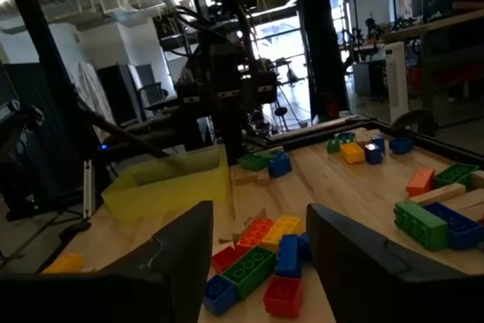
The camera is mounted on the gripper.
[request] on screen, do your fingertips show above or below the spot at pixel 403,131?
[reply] below
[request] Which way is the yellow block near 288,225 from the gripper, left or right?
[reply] right
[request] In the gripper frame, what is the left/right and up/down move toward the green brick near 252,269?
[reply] right: 7mm, down: 173mm
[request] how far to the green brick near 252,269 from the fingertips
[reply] approx. 244mm
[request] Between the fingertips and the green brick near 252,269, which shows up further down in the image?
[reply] the green brick near 252,269
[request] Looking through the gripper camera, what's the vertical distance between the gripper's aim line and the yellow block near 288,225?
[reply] down: 166mm
